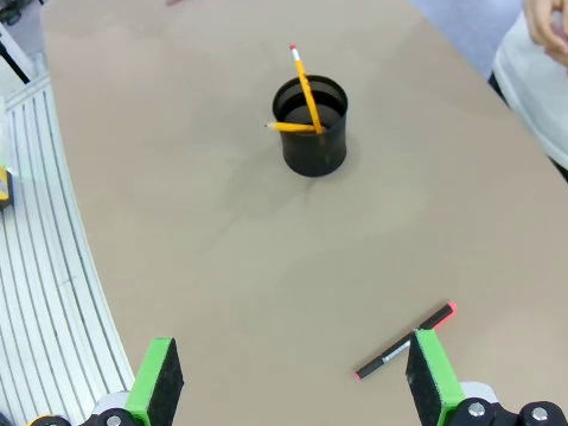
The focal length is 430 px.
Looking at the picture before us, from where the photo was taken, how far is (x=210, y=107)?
1.950 ft

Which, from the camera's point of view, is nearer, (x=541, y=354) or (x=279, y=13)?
(x=541, y=354)

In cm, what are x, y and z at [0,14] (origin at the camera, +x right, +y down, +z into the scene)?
(-196.7, -138.5, 230.7)

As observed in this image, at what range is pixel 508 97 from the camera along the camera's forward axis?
66.8 cm

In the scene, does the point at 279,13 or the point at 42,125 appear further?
the point at 42,125

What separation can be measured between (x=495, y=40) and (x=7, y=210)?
6.739 ft

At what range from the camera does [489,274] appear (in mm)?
461

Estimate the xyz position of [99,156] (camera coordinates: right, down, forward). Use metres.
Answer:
(-0.271, -0.084, 0.588)

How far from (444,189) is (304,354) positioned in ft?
0.854

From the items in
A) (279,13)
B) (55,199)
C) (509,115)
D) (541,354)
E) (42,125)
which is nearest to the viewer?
(541,354)

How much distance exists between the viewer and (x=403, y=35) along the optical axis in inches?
23.99

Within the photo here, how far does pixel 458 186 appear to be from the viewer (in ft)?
1.663

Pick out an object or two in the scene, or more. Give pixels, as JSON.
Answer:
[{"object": "black pen", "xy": [406, 341]}]

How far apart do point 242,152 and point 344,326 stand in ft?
0.846

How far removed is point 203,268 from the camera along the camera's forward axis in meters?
0.505

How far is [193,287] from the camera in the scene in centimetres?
49.7

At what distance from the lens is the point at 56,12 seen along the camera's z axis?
75.0cm

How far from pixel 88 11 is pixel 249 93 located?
43.3 cm
